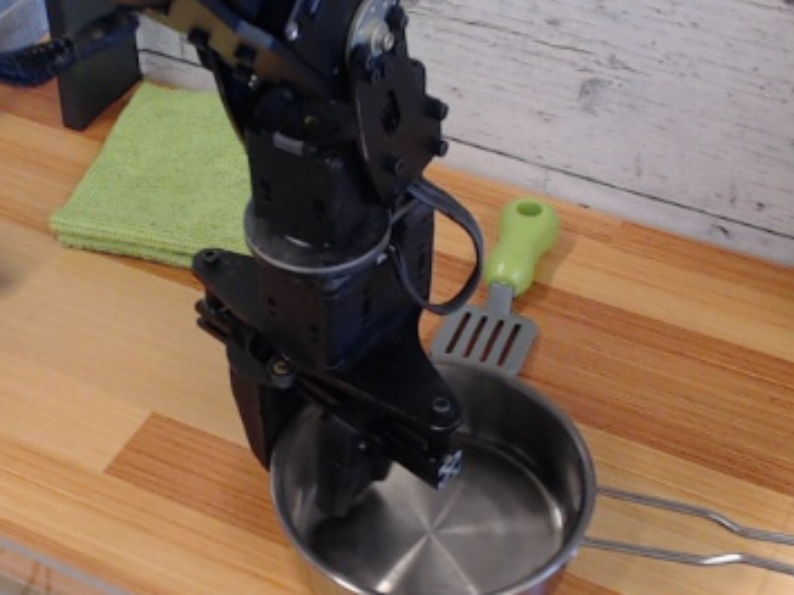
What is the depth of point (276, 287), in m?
0.380
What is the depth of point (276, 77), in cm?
31.2
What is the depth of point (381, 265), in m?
0.376
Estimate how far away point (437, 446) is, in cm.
38.8
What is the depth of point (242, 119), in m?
0.350
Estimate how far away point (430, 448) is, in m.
0.393
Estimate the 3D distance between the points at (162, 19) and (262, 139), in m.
0.052
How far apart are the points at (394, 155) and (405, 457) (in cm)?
9.9
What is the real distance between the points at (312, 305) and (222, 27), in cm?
10.8
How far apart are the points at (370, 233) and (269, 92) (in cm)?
4.5
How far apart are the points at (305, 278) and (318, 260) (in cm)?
0.6
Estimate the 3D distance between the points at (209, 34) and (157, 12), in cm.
1.2
